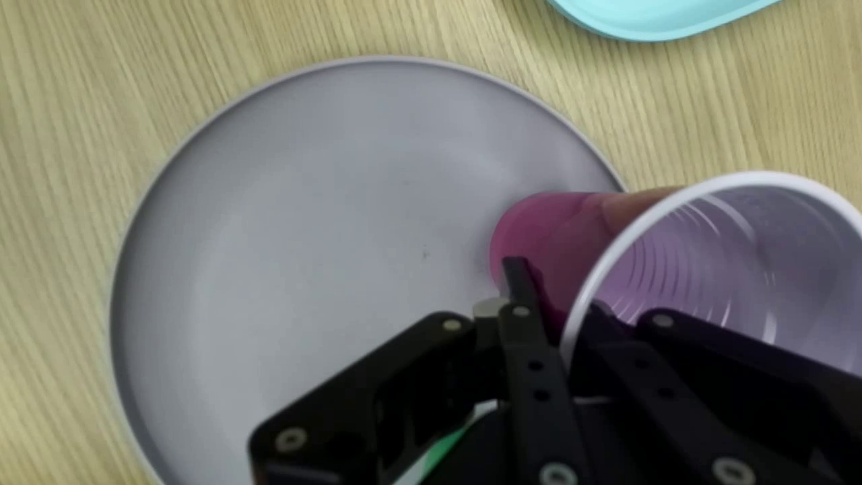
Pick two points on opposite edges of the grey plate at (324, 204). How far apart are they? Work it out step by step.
Physical size ≈ 24.0 cm
Opposite edges: (117, 387), (510, 85)
Size in pixels = √((510 - 117)² + (387 - 85)²) = 496 px
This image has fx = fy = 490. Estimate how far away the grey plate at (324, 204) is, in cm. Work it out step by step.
Distance from the camera = focal length · physical size / size in pixels = 490 · 24.0 / 496 = 23.7 cm
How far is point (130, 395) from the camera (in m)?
0.24
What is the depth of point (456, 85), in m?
0.23
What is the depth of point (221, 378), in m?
0.25
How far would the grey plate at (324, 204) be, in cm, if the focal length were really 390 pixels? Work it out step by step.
Distance from the camera = focal length · physical size / size in pixels = 390 · 24.0 / 496 = 18.9 cm
